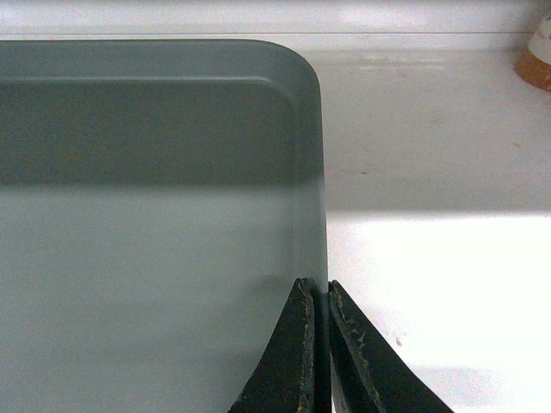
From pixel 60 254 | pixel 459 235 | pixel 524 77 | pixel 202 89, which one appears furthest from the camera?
pixel 524 77

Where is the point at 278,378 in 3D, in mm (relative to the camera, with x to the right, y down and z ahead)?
(-1, 31, 64)

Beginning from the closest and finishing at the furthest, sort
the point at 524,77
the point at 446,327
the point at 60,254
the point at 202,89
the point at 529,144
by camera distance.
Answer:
the point at 60,254 → the point at 202,89 → the point at 446,327 → the point at 529,144 → the point at 524,77

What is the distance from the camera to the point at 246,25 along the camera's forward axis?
0.36 meters

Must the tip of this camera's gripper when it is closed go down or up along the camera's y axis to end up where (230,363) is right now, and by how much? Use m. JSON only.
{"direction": "down", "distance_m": 0.021}

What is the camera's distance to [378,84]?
0.34 m

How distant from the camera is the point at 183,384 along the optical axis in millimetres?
97

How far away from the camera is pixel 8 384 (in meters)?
0.10

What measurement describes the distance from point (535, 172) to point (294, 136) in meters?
0.22

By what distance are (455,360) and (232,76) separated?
18.8cm

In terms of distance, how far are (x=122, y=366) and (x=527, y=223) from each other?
25.9cm

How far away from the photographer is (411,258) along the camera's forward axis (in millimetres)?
220

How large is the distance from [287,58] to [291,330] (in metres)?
0.13

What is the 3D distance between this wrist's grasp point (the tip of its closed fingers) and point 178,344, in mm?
43

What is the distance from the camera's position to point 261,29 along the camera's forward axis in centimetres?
36.4

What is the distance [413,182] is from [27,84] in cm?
24.8

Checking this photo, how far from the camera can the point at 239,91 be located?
164mm

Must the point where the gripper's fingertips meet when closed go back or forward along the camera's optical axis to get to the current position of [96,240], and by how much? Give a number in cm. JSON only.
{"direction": "forward", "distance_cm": 2.2}

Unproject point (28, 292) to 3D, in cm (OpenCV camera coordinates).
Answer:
(-8.4, 2.6, 11.3)

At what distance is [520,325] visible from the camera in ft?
0.64

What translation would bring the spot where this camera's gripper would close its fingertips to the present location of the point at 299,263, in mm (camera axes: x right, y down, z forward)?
(-3, -6, 15)

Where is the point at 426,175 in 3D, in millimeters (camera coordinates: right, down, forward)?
(110, -29, 263)

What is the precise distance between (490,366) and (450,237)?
8.1cm

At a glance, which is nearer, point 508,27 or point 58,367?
point 58,367

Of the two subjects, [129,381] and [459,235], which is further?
[459,235]

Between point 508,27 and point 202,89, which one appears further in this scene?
point 508,27

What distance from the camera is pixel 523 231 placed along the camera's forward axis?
233 mm
